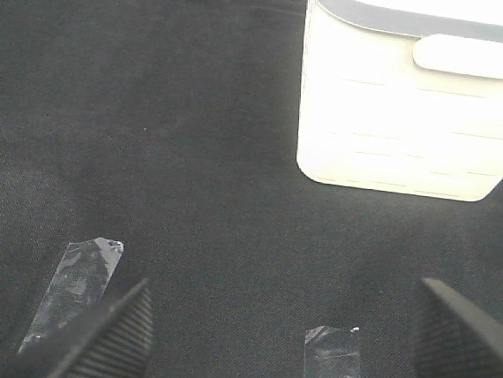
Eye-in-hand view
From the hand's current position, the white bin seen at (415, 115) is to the right.
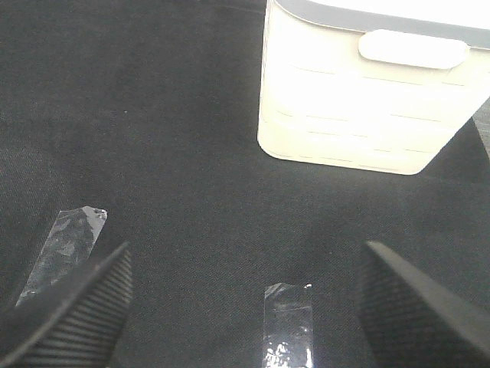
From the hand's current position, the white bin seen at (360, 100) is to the right.
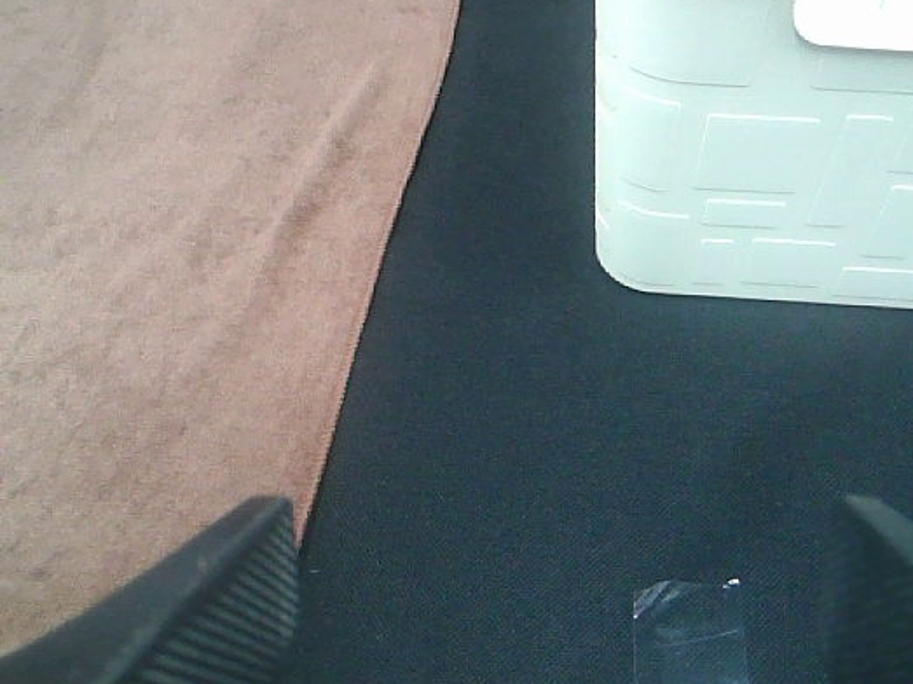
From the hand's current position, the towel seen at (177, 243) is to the left.
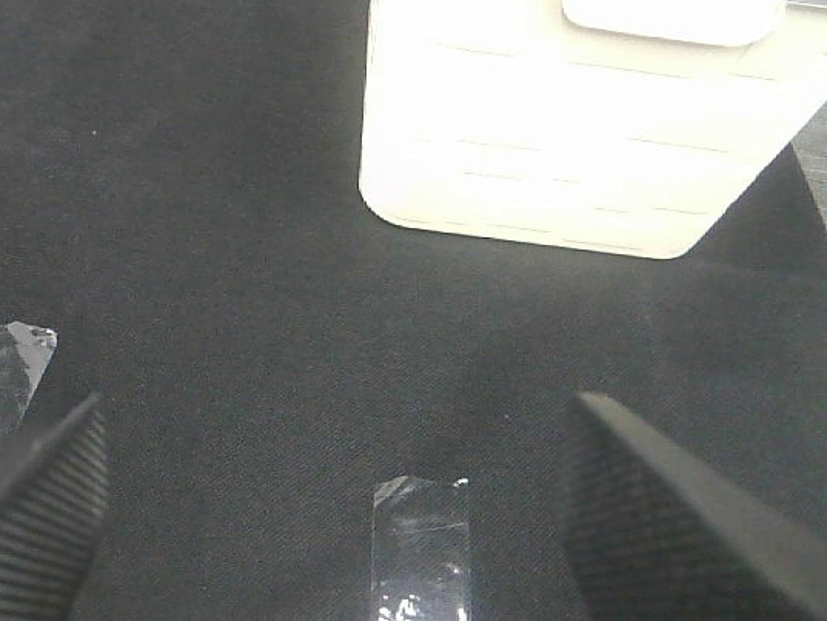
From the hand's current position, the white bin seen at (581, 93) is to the right.
